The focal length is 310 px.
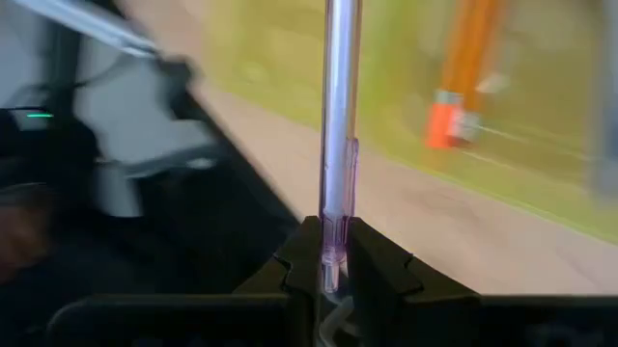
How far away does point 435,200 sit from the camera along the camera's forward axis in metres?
0.177

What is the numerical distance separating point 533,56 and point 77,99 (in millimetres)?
485

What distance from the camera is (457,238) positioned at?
176 mm

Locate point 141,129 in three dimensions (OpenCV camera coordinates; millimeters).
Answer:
(-180, -49, 340)

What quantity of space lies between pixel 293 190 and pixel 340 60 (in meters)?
0.164

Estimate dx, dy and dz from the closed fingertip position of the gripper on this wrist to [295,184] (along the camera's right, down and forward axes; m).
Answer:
(-0.018, -0.011, 0.124)

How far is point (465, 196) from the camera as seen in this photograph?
167mm

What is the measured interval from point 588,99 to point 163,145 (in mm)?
328

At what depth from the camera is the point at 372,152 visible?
0.192m

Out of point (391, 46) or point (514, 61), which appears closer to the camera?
point (514, 61)

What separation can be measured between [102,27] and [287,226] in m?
0.247

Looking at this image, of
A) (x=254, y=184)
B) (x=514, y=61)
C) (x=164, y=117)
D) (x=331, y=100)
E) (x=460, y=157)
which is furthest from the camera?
(x=164, y=117)

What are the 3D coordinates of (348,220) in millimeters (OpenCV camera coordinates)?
(13, 14, 95)

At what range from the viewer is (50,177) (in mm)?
442

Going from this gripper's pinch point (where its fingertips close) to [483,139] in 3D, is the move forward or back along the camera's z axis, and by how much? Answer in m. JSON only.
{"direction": "forward", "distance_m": 0.046}

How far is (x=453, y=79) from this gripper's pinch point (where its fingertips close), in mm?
97

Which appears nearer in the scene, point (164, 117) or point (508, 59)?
point (508, 59)

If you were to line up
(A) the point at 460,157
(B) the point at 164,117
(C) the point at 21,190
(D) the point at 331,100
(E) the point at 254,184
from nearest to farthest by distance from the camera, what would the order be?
(D) the point at 331,100, (A) the point at 460,157, (E) the point at 254,184, (B) the point at 164,117, (C) the point at 21,190

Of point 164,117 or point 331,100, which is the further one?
point 164,117

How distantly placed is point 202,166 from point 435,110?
0.695 feet

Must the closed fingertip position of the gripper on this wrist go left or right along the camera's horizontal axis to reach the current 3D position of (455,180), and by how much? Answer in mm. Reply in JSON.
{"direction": "right", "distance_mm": 70}

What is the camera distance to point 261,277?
0.213 ft

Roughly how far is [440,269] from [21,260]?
45.5 cm

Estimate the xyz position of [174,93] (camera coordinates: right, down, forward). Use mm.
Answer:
(-117, -73, 277)

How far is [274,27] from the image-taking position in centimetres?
20.9

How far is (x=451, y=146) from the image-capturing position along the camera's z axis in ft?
0.524

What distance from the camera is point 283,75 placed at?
0.214 meters
